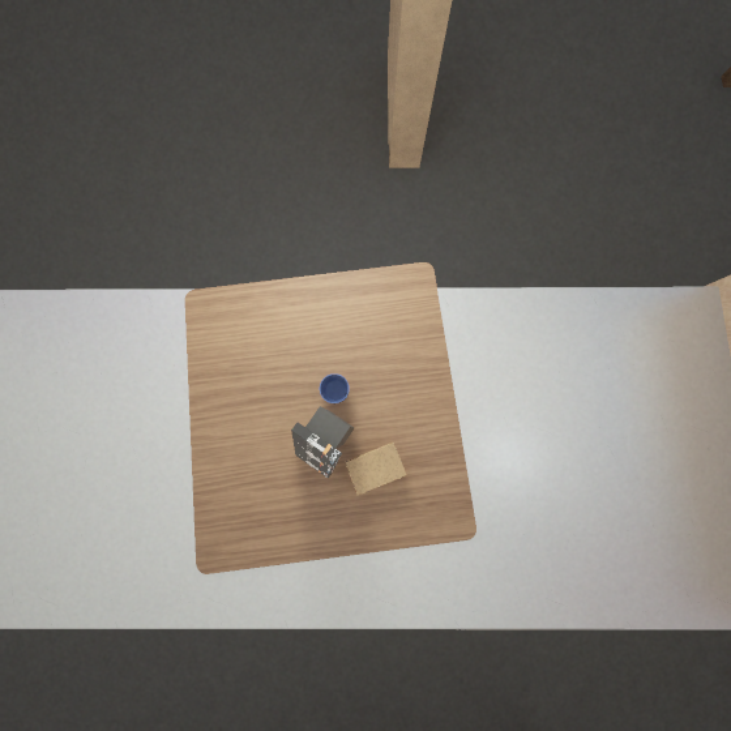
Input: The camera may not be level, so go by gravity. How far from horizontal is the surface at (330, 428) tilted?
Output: 0°
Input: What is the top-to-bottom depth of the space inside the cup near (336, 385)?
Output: 3.0 cm
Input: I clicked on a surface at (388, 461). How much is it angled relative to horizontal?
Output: 0°
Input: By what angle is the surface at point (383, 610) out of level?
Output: 0°
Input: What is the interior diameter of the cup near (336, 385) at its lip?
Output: 4.2 cm
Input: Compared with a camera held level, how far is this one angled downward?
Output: 80°
